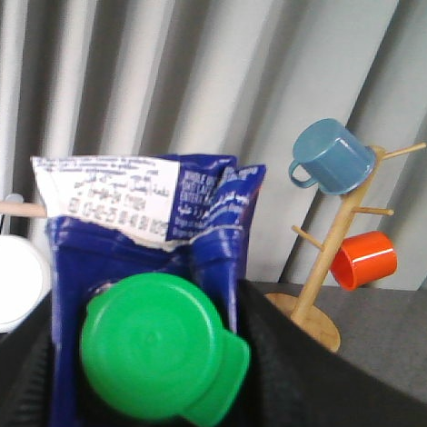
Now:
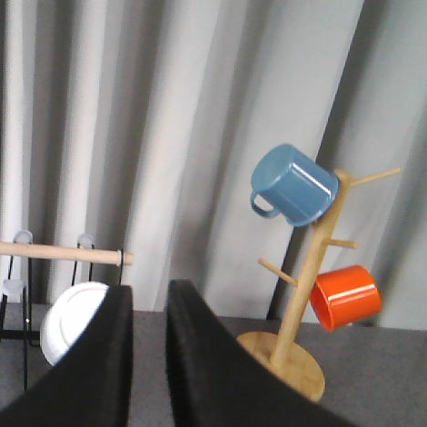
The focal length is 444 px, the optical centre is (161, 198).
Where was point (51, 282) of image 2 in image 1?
hidden
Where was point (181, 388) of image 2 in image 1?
on the gripper
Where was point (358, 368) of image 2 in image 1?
[365, 324]
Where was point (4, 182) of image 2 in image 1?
[48, 148]
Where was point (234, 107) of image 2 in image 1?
[268, 81]
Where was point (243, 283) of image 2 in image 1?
[262, 249]
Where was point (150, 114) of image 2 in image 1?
[192, 86]
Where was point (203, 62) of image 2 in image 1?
[251, 36]
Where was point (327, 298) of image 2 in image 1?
[352, 261]
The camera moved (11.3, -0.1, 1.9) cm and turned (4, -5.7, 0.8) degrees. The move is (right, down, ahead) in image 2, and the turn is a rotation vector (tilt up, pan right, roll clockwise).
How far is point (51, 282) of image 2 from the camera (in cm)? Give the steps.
Same point in image 1: hidden, so can't triangulate
Depth by eye ~ 64.7 cm
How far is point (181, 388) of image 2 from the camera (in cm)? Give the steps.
Same point in image 1: it moves with the camera, so can't triangulate
Depth by eye ~ 8.0 cm
